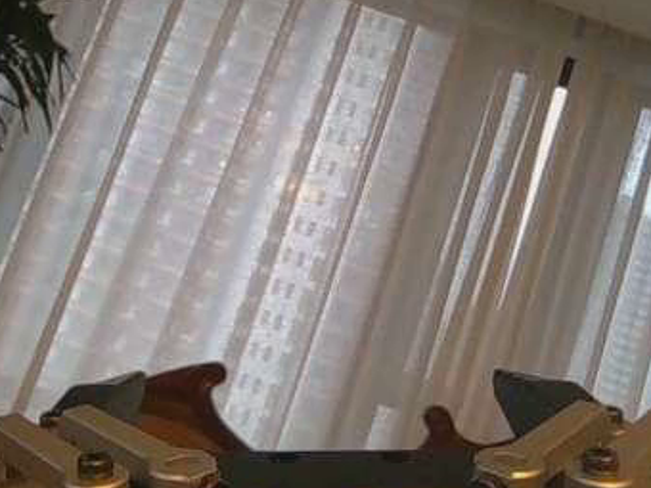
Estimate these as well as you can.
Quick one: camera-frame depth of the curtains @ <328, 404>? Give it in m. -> 2.4
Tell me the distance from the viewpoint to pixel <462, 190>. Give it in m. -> 2.5
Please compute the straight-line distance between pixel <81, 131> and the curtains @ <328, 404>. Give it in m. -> 1.2
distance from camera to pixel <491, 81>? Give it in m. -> 2.6
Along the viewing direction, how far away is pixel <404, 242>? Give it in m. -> 2.5
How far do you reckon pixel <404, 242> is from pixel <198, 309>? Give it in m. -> 0.7
